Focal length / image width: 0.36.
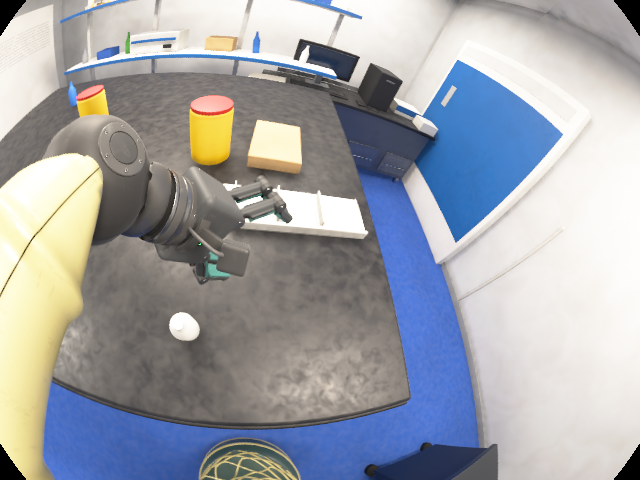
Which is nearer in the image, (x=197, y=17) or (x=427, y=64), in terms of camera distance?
(x=197, y=17)

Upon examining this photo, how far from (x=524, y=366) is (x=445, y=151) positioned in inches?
91.06

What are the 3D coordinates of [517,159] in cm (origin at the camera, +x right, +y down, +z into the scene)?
(166.5, -67.9, 133.2)

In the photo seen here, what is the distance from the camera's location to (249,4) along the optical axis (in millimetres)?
1248

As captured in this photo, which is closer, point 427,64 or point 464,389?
point 464,389

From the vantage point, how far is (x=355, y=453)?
1039 millimetres

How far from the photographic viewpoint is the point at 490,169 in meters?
1.623

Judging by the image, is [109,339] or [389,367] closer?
[109,339]

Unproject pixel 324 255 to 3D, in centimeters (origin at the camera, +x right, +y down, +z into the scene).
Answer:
(1.5, 5.0, 73.9)

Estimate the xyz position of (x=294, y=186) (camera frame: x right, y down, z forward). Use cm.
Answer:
(-10.0, -21.0, 87.8)

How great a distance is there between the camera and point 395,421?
1.235 m

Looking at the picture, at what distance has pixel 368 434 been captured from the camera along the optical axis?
1142 mm

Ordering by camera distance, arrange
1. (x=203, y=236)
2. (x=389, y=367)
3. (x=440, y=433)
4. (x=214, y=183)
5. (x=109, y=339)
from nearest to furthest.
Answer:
(x=203, y=236) → (x=214, y=183) → (x=109, y=339) → (x=389, y=367) → (x=440, y=433)

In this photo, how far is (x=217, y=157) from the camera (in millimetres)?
797

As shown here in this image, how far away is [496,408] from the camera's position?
3.981 feet

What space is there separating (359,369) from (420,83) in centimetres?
374.2

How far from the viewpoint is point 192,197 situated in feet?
0.538

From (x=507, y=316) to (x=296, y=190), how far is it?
198.8cm

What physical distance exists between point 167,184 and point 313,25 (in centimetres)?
341.9

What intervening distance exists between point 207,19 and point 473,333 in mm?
4848

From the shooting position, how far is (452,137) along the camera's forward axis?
6.791 ft

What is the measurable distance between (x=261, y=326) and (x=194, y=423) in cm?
33.6

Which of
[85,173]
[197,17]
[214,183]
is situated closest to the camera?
[85,173]
